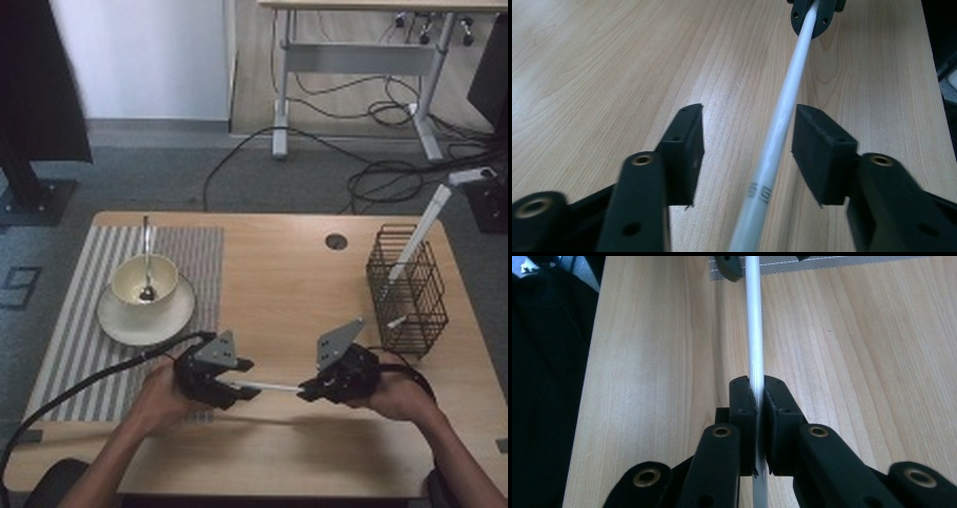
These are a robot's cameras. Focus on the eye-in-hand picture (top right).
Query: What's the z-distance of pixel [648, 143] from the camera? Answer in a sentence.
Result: Pixel [648, 143] appears at a camera distance of 17.5cm.
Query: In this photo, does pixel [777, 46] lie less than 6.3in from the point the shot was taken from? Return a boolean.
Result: false
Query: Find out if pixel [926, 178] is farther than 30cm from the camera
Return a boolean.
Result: false
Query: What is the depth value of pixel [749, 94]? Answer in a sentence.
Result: Pixel [749, 94] has a depth from the camera of 19.8cm.
